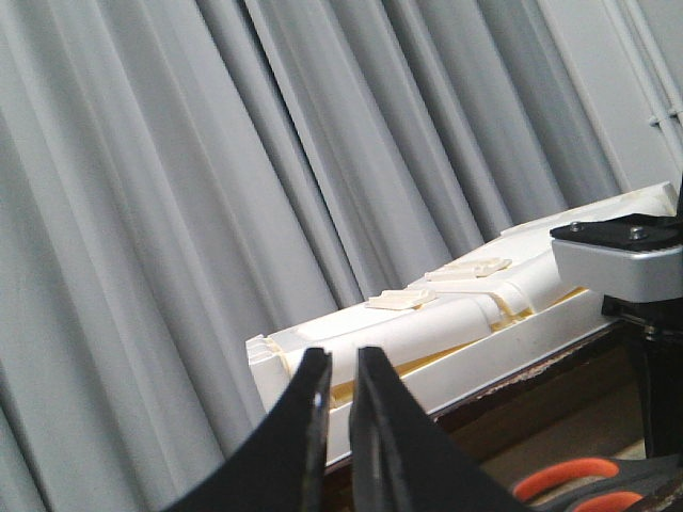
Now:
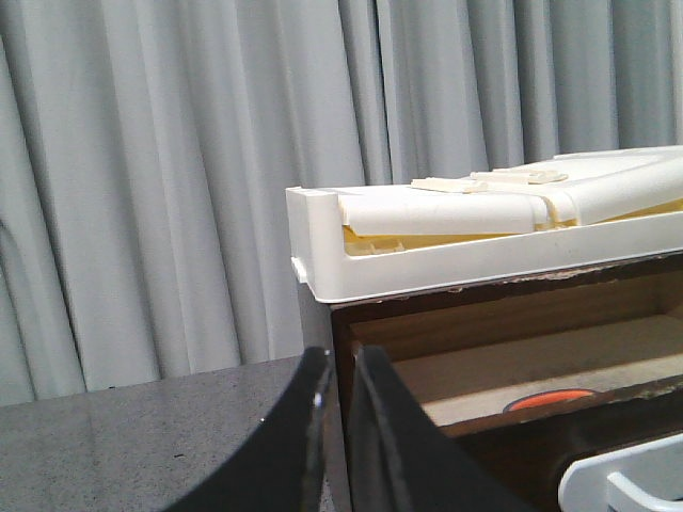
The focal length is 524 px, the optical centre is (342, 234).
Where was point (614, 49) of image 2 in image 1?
[527, 113]
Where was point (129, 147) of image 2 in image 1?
[89, 335]
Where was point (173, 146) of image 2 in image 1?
[132, 321]
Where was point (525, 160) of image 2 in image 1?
[482, 234]
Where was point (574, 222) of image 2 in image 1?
[529, 311]
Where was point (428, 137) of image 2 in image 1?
[382, 238]
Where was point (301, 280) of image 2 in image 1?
hidden
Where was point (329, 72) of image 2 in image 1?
[269, 206]
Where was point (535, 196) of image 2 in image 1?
[482, 294]
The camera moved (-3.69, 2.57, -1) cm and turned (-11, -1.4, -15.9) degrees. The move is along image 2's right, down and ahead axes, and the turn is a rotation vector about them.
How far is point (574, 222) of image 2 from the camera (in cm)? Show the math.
Match in image 1: (529, 311)
Lens distortion: small
With the camera's turn undone = (529, 311) rotated by (11, 1.4, 15.9) degrees = (525, 261)
Disparity in x = 525 - 574 = -49 px
Pixels from centre = 525 - 342 = 183 px
Depth = (focal length · move right - pixels from centre · move ahead) / disparity = (524 · (-3.69) - 183 · (-1)) / (-49) = (-1933.56 - (-183)) / (-49) = -1750.56 / (-49) = 35.7 cm
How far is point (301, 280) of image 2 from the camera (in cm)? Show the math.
Match in image 1: hidden, so can't triangulate
Depth by eye ≈ 42.3 cm
